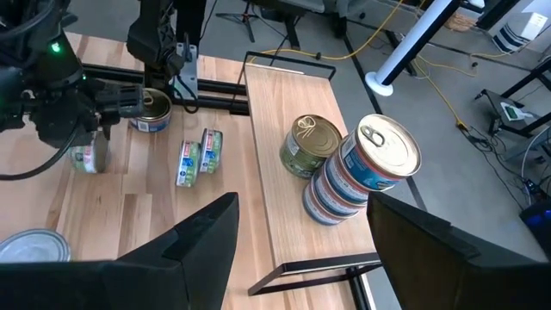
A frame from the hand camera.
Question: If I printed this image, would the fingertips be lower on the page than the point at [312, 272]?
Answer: No.

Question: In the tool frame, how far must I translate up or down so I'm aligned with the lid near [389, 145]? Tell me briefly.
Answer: It's 0.048 m down.

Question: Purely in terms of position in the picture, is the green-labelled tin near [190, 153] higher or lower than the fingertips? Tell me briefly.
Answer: In the picture, the green-labelled tin near [190, 153] appears higher than the fingertips.

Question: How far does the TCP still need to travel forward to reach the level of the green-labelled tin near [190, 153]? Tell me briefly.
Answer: 0.353 m.

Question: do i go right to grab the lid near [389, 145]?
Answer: Yes

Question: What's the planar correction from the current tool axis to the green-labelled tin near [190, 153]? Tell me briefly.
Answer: You'd move 0.167 m to the left and 0.111 m down.

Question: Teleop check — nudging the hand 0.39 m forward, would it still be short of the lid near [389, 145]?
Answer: No

